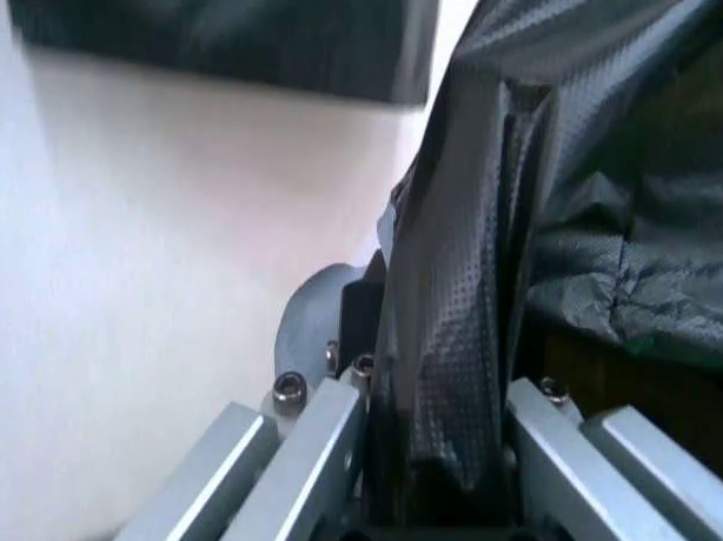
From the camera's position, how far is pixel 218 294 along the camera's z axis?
1.147 feet

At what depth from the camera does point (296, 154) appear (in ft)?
1.133

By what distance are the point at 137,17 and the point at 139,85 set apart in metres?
0.056

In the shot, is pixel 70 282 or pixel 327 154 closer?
pixel 70 282

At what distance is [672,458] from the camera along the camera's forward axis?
0.068 metres

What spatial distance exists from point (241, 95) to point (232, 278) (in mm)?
122

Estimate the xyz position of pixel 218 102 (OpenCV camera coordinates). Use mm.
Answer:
(-111, -98, 296)

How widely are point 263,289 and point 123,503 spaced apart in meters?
0.214

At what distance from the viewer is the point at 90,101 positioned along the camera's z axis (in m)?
0.248

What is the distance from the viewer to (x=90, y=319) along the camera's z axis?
295mm

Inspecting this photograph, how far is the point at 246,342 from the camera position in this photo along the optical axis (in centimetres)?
38.8

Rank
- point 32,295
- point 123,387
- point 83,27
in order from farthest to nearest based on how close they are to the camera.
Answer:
point 123,387 > point 32,295 > point 83,27

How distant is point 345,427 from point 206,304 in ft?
0.983

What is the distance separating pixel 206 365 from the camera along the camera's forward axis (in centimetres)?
37.1

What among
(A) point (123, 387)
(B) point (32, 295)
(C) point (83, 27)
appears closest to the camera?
(C) point (83, 27)

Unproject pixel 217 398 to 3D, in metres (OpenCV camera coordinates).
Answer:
(-0.149, 0.099, 0.392)

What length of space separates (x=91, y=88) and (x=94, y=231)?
0.248 ft

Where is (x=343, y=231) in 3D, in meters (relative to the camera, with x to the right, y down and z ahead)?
(-0.019, -0.031, 0.403)

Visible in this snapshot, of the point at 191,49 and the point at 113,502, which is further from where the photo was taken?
the point at 113,502

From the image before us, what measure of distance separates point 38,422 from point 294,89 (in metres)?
0.286

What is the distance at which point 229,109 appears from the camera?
0.987 feet

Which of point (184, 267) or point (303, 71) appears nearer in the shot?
point (303, 71)

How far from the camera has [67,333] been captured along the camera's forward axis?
290mm
